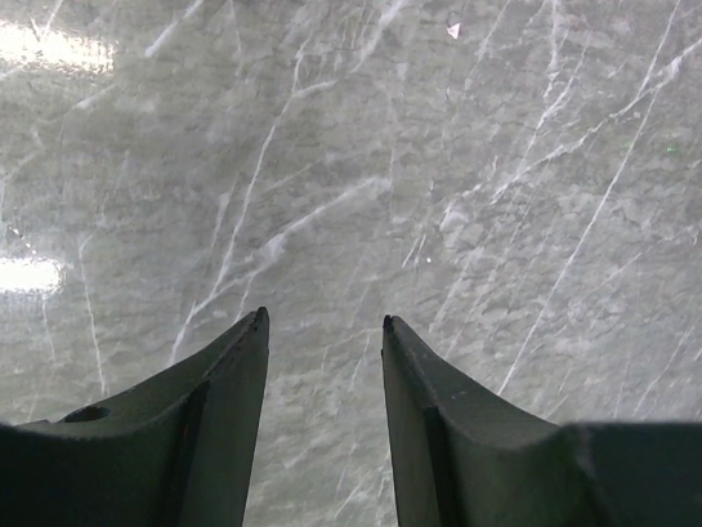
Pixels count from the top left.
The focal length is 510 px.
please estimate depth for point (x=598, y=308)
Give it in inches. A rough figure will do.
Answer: approximately 19 inches
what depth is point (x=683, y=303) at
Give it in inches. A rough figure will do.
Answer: approximately 21 inches
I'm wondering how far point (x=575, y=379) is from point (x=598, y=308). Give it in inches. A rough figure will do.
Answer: approximately 3 inches
